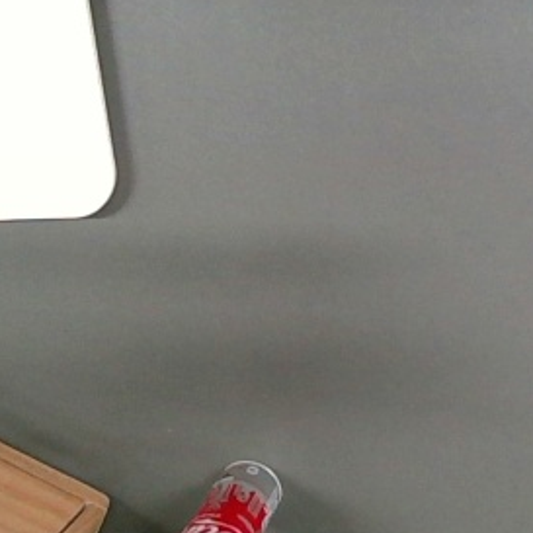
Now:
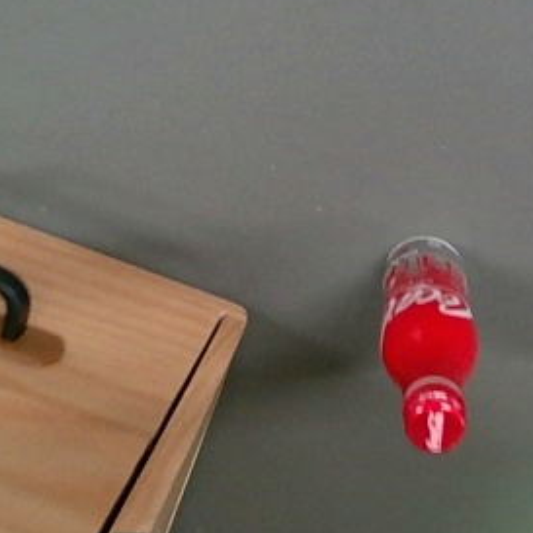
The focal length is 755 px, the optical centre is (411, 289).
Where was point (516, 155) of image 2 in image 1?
[322, 407]
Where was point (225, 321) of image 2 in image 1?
[86, 510]
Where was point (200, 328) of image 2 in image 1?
[56, 521]
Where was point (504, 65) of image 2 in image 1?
[311, 341]
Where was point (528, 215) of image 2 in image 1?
[332, 454]
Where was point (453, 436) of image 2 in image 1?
out of view
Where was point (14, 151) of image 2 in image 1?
out of view
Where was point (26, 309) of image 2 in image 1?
out of view
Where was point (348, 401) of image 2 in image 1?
out of view
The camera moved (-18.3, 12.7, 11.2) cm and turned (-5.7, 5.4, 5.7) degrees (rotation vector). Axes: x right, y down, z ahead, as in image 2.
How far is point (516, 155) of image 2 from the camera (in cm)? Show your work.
Same point in image 1: (322, 407)
Lens distortion: small
Without the rotation = (322, 407) rotated by (5.7, -5.4, -5.7) degrees = (259, 344)
Disparity in x = 259 - 516 = -257 px
Pixels from centre = 259 - 411 = -152 px
Depth = (focal length * move right - pixels from centre * move ahead) / disparity = (755 * (-18.3) - (-152) * 11.2) / (-257) = (-13816.5 - (-1702.4)) / (-257) = -12114.1 / (-257) = 47.1 cm
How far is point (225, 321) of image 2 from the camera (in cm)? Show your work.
Same point in image 1: (86, 510)
Lens distortion: small
Without the rotation = (86, 510) rotated by (5.7, -5.4, -5.7) degrees = (29, 473)
Disparity in x = 29 - 225 = -196 px
Pixels from centre = 29 - 411 = -382 px
Depth = (focal length * move right - pixels from centre * move ahead) / disparity = (755 * (-18.3) - (-382) * 11.2) / (-196) = (-13816.5 - (-4278.4)) / (-196) = -9538.1 / (-196) = 48.7 cm
